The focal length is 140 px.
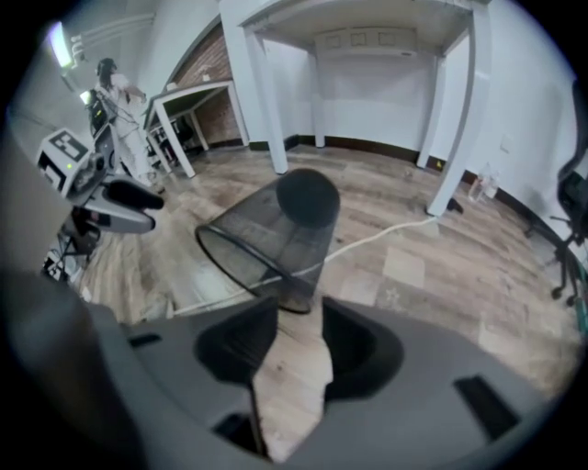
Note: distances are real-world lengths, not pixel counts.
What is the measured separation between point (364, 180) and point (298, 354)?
2.276ft

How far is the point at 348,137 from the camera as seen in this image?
84.9 centimetres

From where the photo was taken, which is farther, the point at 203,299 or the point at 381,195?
the point at 381,195

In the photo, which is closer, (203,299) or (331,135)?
(203,299)

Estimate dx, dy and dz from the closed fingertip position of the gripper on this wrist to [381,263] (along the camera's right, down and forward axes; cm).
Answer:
(22.9, 3.5, 21.5)

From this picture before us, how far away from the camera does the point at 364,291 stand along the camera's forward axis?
285 millimetres

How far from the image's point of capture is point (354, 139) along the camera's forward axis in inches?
33.07

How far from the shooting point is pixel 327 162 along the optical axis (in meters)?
0.777

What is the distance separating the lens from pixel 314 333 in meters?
0.242

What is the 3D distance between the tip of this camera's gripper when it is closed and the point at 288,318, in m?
0.215

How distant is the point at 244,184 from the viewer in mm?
704

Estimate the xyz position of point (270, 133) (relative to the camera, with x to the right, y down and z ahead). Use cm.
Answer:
(-12.6, -46.1, 56.4)

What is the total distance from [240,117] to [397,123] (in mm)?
1442

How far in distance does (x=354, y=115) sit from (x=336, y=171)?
1.603 ft

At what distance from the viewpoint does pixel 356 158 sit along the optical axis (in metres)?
0.781

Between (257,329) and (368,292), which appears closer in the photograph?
(257,329)

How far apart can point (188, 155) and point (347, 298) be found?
3193mm

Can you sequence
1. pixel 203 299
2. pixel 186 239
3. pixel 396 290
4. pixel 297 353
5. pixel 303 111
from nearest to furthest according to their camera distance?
pixel 297 353 < pixel 396 290 < pixel 203 299 < pixel 186 239 < pixel 303 111

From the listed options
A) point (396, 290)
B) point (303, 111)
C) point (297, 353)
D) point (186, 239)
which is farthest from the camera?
point (303, 111)

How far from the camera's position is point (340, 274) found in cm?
32.1

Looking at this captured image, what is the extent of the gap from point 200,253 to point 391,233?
0.640 meters

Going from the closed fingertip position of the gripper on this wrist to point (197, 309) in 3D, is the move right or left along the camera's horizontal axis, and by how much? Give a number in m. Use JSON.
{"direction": "left", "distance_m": 0.264}

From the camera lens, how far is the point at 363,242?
373mm

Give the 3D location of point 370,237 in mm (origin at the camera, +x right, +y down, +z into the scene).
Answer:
(220, 20, 382)

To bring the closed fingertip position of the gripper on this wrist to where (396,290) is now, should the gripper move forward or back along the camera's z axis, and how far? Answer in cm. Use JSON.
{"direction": "forward", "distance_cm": 16.4}

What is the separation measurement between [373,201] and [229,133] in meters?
1.883

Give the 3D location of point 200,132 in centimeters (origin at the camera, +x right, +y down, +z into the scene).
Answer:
(-156.4, -159.1, 166.7)
